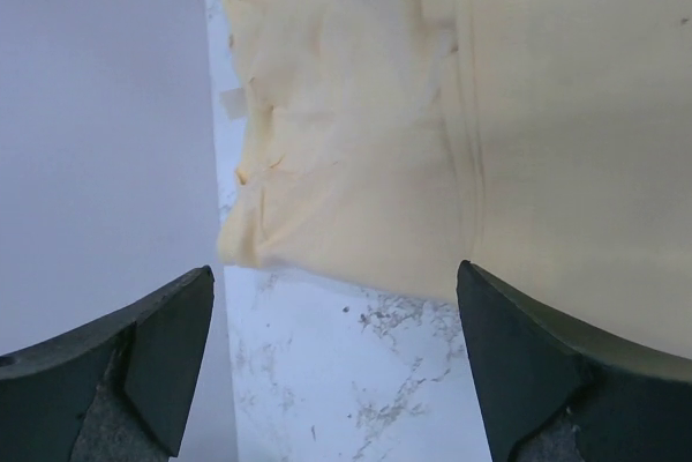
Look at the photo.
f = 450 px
Is the fabric at (532, 153) on the left or right of the gripper as seen in the photo? Tell me briefly.
Answer:
Confirmed: right.
How far in front of the tool tip does the fabric at (532, 153) sit along the gripper's axis, ignoring sideways offset, in centimetres? Tell me briefly.
Answer:
The fabric at (532, 153) is 6.7 centimeters ahead.
